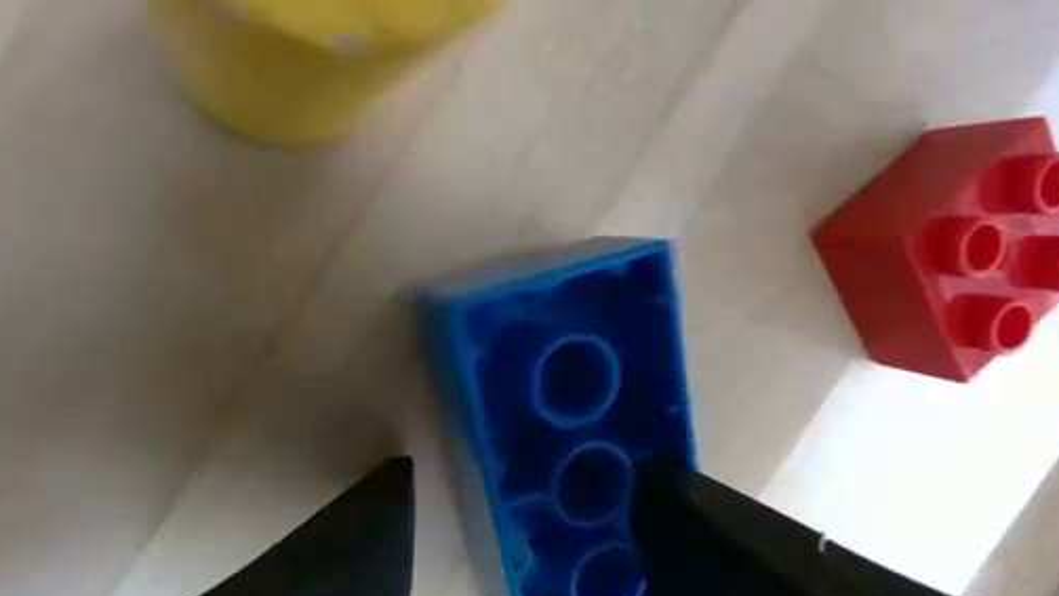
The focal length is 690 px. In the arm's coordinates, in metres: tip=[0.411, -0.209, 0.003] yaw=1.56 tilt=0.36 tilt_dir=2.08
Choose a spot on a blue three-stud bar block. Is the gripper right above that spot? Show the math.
Blue three-stud bar block: at (575, 474)
Where the gripper would land: (515, 497)
Error right in the image: about 0.004 m
Error up in the image: about 0.007 m
Image right, in the arm's axes = (cos(yaw), sin(yaw)) = (cos(1.56), sin(1.56)) = (0.011, 1.000)
Image up, in the arm's axes = (-sin(yaw), cos(yaw)) = (-1.000, 0.011)
Move = error right * image right + error up * image up = 0.004 * (0.011, 1.000) + 0.007 * (-1.000, 0.011) = (-0.007, 0.004) m
Target = tip + move = (0.411, -0.209) + (-0.007, 0.004) = (0.404, -0.205) m
Distance to move = sqrt((-0.007)^2 + 0.004^2) = 0.008 m
Lined up (within 0.02 m)? 0.008 < 0.02, so yes
